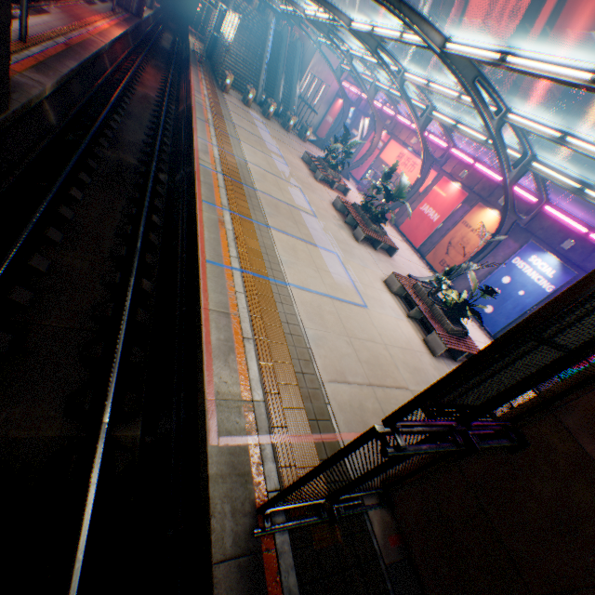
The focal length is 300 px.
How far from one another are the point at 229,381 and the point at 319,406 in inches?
74.2

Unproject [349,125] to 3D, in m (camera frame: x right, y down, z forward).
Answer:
(5.29, -17.67, 30.48)

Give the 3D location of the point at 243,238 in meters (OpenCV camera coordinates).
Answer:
(-1.63, -1.77, 8.91)

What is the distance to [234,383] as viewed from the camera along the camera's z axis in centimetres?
517

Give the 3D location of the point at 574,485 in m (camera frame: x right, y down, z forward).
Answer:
(3.10, 2.11, 3.34)

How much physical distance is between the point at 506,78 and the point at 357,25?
49.3 meters

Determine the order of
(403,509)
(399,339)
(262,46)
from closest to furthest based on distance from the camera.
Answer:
(403,509)
(399,339)
(262,46)

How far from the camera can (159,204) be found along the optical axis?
9906mm

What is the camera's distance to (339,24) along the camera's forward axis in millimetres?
13102

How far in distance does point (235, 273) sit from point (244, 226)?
8.81ft

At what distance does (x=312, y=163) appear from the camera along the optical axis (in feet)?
67.3

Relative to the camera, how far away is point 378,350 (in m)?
8.55

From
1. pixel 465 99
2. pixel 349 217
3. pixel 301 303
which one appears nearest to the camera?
pixel 301 303

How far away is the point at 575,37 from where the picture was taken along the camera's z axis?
19.5 m

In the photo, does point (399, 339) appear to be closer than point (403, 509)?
No

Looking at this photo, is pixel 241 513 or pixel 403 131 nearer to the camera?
pixel 241 513

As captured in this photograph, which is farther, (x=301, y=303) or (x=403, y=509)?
(x=301, y=303)

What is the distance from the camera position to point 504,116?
10.3 metres

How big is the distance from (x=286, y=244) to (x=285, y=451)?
691 cm

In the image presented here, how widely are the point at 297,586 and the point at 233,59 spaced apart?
37.1 metres

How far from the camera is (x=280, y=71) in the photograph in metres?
31.8

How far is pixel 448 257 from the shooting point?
59.4 ft

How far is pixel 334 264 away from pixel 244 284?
191 inches
